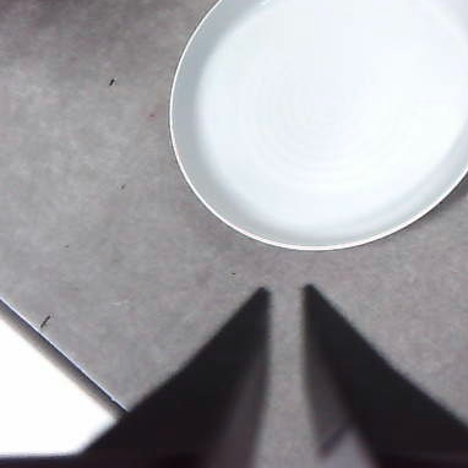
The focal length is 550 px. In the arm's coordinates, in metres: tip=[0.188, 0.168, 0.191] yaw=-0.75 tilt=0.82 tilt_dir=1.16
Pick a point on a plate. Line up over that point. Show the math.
Plate: at (335, 94)
Spot straight below the gripper: (399, 357)
Gap right in the image ≈ -0.025 m
Gap up in the image ≈ 0.145 m
Image right, in the arm's axes = (cos(yaw), sin(yaw)) = (cos(-0.75), sin(-0.75)) = (0.732, -0.682)
Image up, in the arm's axes = (-sin(yaw), cos(yaw)) = (0.682, 0.732)
Move = gap right × image right + gap up × image up = -0.025 × (0.732, -0.682) + 0.145 × (0.682, 0.732) = (0.081, 0.123) m
New position = tip + move = (0.188, 0.168) + (0.081, 0.123) = (0.269, 0.291) m
Length of the move = √(0.081² + 0.123²) = 0.147 m
Lined up before the move (within 0.02 m)? 0.147 ≥ 0.02, so no
